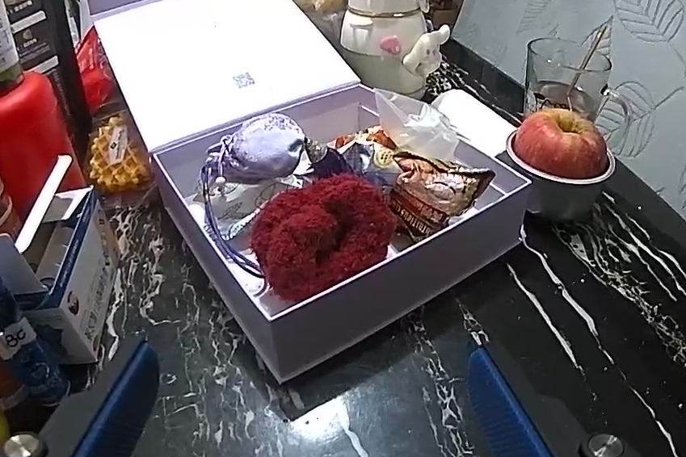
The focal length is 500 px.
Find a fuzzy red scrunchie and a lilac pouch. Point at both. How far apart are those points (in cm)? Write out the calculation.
Fuzzy red scrunchie: at (319, 232), depth ≈ 31.3 cm
Lilac pouch: at (263, 149), depth ≈ 36.9 cm
Difference in the image plane ≈ 7.3 cm
Depth difference = 36.9 - 31.3 = 5.6 cm
Total distance = √(difference in the image plane² + depth difference²) = √(7.3² + 5.6²) = 9.2 cm
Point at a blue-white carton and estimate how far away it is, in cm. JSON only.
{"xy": [75, 281], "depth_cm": 30.0}
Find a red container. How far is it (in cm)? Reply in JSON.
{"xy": [18, 136], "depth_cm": 32.0}
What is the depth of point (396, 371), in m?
0.294
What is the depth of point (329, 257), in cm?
32.5
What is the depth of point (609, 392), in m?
0.258
